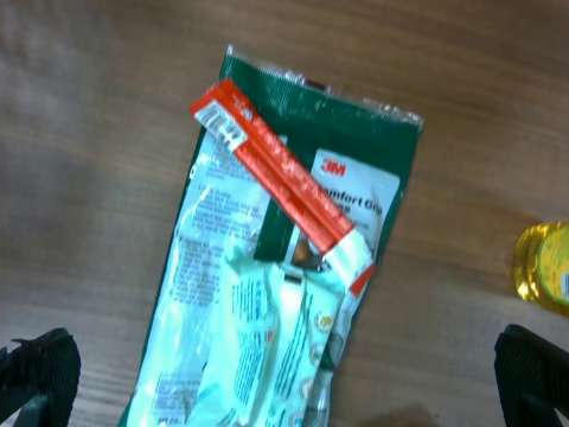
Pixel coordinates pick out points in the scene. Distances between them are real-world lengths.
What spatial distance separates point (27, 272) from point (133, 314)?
70 mm

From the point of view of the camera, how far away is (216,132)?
0.773 feet

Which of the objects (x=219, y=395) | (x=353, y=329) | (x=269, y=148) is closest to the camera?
(x=219, y=395)

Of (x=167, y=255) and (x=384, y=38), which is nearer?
(x=167, y=255)

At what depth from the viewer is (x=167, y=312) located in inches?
9.02

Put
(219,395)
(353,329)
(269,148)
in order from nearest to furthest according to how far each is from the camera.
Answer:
(219,395)
(269,148)
(353,329)

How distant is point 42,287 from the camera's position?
244mm

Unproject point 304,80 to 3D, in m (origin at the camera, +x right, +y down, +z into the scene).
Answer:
(0.013, -0.090, 0.260)

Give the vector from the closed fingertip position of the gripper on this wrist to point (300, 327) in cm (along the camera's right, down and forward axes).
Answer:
(0.7, 3.1, 12.3)

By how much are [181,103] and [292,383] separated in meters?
0.186

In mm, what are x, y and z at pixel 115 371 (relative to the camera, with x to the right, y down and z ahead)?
(-108, 101, 247)

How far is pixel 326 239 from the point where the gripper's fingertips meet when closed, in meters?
0.139

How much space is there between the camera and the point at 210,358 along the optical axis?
0.746ft

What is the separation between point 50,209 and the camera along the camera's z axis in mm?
245

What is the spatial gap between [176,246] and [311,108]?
0.407 feet

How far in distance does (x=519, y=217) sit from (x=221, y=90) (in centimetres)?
22.8

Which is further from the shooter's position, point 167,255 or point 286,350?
point 167,255

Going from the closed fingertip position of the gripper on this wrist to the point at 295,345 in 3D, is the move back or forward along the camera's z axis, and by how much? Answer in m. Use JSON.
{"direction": "forward", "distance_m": 0.121}

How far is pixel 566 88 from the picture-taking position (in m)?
0.280

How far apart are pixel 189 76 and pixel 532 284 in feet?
0.881

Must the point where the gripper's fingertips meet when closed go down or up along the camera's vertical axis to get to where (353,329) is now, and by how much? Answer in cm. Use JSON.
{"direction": "down", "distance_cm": 4.5}

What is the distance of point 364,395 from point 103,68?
0.278m

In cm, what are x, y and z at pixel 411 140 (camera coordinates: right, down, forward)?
(8.9, -5.1, 26.6)

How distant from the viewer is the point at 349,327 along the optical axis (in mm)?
246

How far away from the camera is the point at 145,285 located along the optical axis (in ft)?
0.819

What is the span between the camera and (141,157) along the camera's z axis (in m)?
0.251

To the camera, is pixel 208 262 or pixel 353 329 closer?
pixel 208 262
